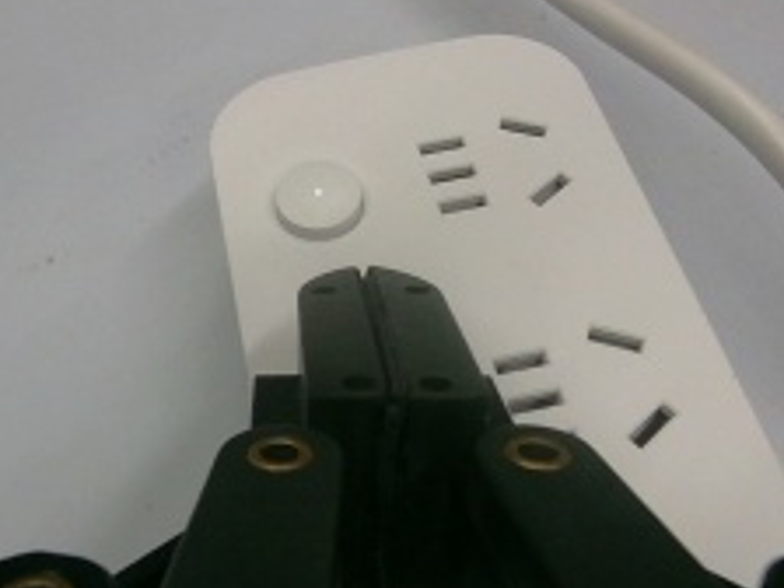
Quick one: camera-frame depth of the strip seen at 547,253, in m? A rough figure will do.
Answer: 0.12 m.
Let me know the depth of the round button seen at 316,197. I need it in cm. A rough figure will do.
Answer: 13 cm.
